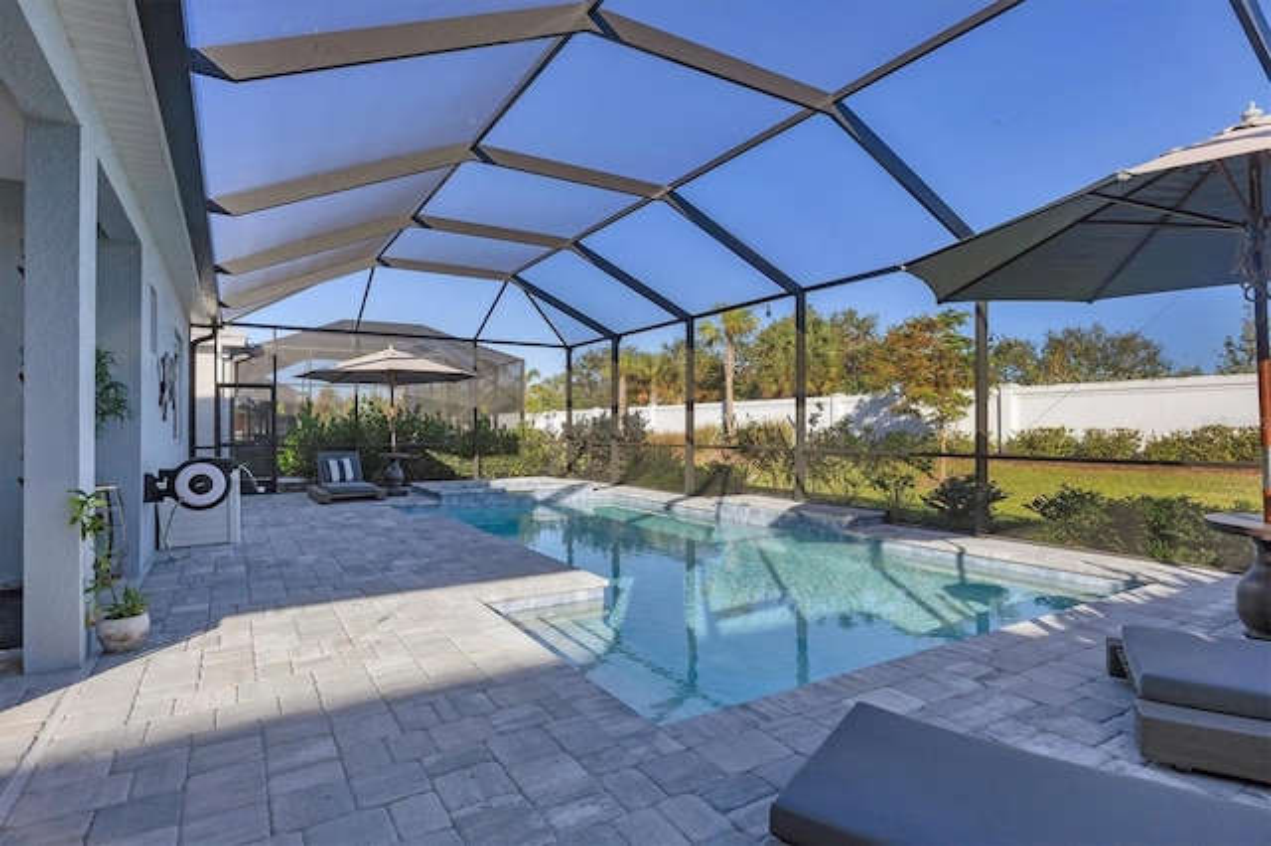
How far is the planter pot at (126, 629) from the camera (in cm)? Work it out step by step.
Edges: (96, 636), (150, 626)
Physical size ≈ 29.1 cm
Apparent size = √((150 − 96)² + (636 − 626)²) = 55 px
Focal length ≈ 680 px
Depth = focal length × physical size ÷ apparent size = 680 × 29.1 ÷ 55 = 359.8 cm
